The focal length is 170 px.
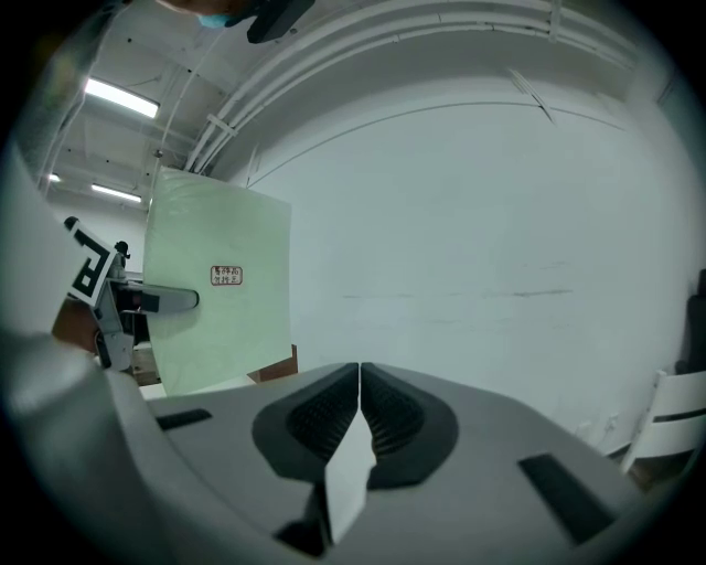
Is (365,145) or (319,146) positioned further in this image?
(319,146)

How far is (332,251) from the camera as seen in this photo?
854 millimetres

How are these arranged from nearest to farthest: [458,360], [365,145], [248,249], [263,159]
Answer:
[248,249] → [458,360] → [365,145] → [263,159]

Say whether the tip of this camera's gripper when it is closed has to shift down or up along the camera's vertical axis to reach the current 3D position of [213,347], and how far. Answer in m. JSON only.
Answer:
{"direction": "down", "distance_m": 0.052}

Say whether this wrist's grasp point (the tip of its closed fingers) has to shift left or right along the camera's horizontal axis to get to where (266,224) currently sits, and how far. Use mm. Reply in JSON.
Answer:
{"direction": "left", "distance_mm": 162}

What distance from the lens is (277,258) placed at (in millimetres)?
303

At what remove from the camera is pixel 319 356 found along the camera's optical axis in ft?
2.781

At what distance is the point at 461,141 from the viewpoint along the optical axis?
1.958 ft

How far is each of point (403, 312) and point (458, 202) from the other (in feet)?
1.735

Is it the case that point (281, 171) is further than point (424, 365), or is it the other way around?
point (281, 171)

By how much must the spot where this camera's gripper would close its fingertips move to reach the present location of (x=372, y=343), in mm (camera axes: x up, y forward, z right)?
(-233, 618, 77)

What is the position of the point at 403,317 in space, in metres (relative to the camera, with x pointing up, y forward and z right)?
(-0.153, 0.675, 0.194)

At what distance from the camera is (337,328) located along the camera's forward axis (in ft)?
2.655

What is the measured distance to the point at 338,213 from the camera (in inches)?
33.88

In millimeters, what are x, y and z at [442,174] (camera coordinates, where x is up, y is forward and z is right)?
(485, 636, 393)

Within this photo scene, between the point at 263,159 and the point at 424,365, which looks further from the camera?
the point at 263,159

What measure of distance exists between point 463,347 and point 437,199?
0.626 meters

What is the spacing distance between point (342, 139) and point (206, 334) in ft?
4.108

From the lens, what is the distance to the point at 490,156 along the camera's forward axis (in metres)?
0.538

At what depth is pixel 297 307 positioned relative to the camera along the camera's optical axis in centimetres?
93.8

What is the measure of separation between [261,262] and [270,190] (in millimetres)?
1279

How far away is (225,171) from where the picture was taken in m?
1.885

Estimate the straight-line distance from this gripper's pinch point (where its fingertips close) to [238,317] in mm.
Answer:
239

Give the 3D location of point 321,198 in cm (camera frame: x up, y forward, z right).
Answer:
(49.6, 92.5, -21.2)

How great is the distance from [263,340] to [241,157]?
2.684 metres

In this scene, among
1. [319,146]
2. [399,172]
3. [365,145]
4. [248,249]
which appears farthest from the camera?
[319,146]

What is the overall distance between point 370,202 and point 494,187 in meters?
0.581
